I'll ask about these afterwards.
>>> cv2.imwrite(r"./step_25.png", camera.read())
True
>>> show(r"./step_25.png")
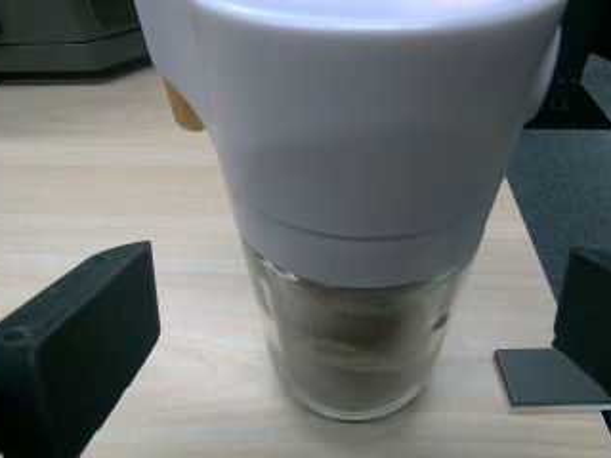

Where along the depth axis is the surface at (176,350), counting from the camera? It's about 0.158 m away.
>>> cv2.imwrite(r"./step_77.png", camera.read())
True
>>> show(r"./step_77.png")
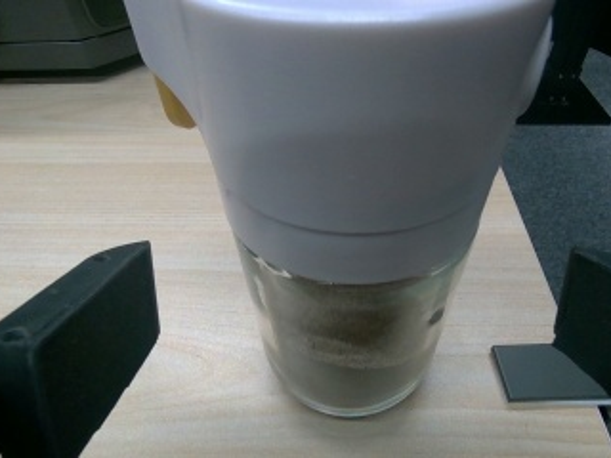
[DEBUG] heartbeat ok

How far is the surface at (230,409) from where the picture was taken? The camera is 0.140 m from the surface at (230,409).
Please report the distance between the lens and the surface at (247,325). That's 0.163 m.
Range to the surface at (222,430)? That's 0.135 m.
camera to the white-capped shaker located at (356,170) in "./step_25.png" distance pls It's 0.060 m away.
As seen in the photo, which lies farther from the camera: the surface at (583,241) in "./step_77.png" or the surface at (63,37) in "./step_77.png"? It would be the surface at (583,241) in "./step_77.png".
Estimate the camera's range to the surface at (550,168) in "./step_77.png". About 1.263 m from the camera.
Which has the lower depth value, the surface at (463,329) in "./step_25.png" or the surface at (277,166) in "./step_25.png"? That's the surface at (277,166) in "./step_25.png".
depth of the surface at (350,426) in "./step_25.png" Roughly 0.134 m from the viewpoint.
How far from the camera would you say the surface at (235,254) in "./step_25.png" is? About 0.192 m from the camera.
